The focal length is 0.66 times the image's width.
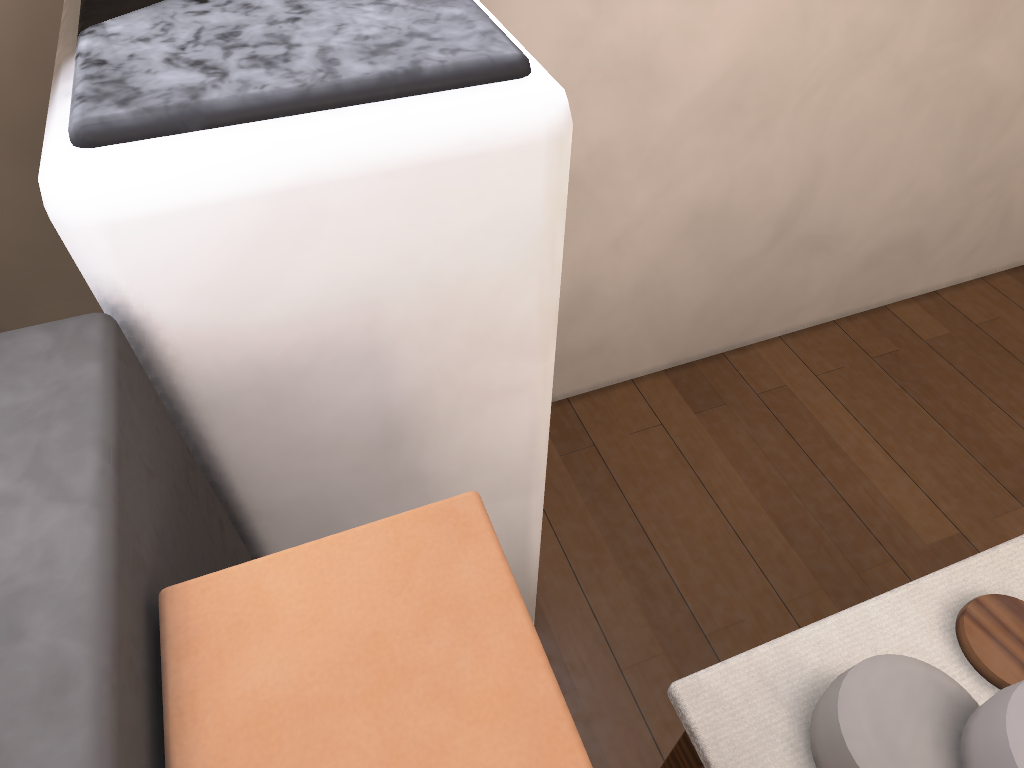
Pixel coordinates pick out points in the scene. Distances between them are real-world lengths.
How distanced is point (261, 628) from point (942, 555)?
7.588 feet

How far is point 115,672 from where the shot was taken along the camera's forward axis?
1.639ft

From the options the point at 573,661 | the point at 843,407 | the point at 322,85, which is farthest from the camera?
the point at 843,407

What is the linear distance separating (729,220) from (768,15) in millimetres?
649

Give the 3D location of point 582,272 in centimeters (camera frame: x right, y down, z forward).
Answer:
(22.7, -35.9, 219.7)

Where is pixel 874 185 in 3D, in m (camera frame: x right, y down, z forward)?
(1.286, -0.704, 2.422)

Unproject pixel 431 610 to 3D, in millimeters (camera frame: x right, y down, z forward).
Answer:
(-69, 195, 589)

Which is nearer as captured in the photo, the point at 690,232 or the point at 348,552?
the point at 348,552

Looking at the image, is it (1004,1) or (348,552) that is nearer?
(348,552)

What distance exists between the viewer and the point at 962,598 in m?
1.318

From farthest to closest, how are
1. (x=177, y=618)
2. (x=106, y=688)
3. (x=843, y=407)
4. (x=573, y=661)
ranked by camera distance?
1. (x=843, y=407)
2. (x=573, y=661)
3. (x=177, y=618)
4. (x=106, y=688)

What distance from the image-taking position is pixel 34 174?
141.4 centimetres

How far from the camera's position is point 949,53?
83.00 inches

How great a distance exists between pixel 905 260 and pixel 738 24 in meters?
1.552

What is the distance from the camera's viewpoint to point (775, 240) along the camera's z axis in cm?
243.7

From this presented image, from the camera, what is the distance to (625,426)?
100.59 inches

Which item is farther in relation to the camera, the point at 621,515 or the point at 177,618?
the point at 621,515

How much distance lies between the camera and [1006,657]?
121.6cm

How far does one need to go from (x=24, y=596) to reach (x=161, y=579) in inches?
5.59

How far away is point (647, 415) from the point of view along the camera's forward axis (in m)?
2.592

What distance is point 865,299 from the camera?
2.936m

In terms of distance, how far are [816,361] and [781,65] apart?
4.221ft

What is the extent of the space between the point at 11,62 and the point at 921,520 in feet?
8.971
